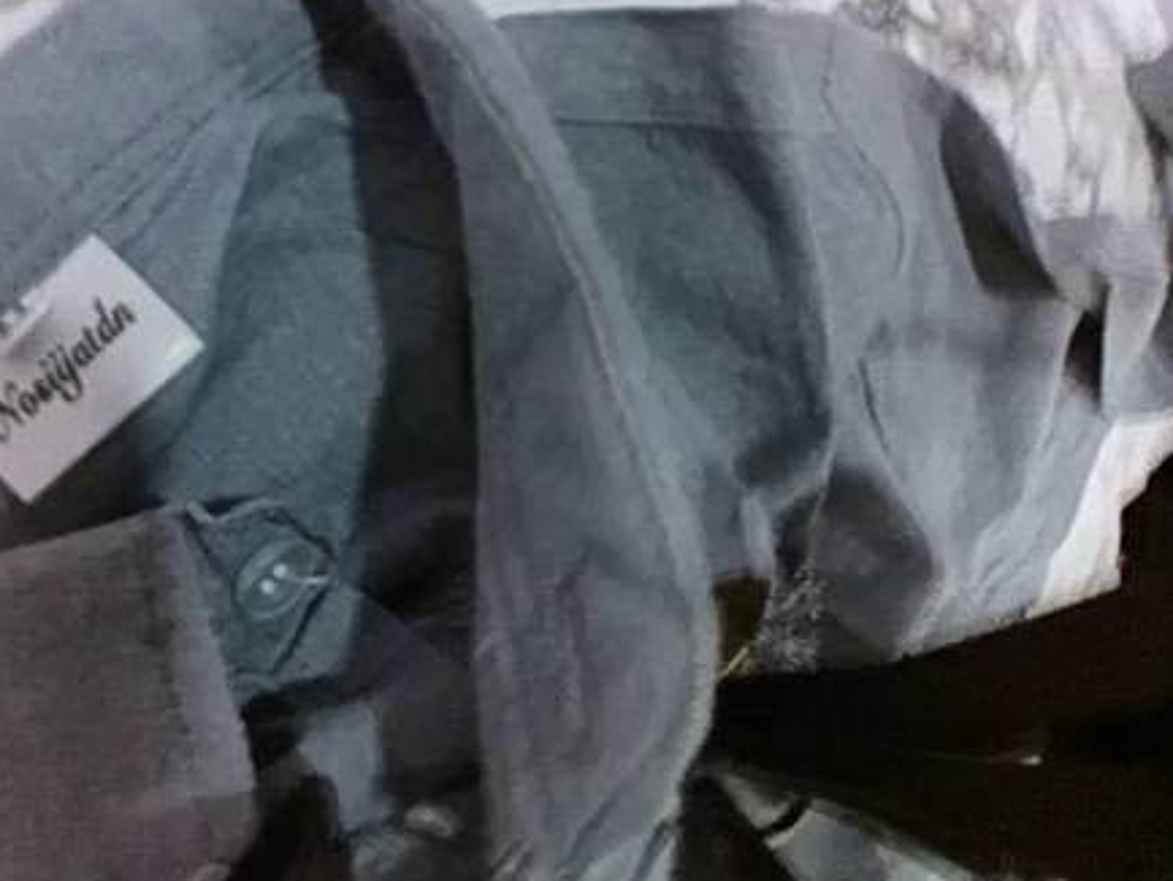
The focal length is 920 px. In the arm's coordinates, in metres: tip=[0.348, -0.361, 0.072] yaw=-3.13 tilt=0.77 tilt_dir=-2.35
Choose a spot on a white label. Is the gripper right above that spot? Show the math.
White label: at (93, 342)
Spot straight below the gripper: (389, 748)
Offset right in the picture ≈ -0.035 m
Offset up in the picture ≈ 0.054 m
Picture right, in the arm's axes = (cos(yaw), sin(yaw)) = (cos(-3.13), sin(-3.13)) = (-1.000, -0.012)
Picture up, in the arm's axes = (-sin(yaw), cos(yaw)) = (0.012, -1.000)
Move = offset right * picture right + offset up * picture up = -0.035 * (-1.000, -0.012) + 0.054 * (0.012, -1.000) = (0.036, -0.054) m
Goal = tip + move = (0.348, -0.361) + (0.036, -0.054) = (0.384, -0.415) m
Length of the move = sqrt(0.036^2 + (-0.054)^2) = 0.065 m
Lined up (within 0.02 m)? 0.065 >= 0.02, so no
